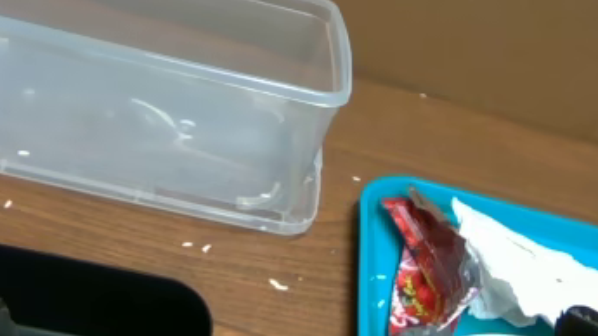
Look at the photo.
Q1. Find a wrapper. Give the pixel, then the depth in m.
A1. (427, 276), 0.35m

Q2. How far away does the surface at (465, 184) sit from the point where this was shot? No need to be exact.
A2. 0.48m

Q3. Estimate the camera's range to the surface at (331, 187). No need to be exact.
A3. 0.43m

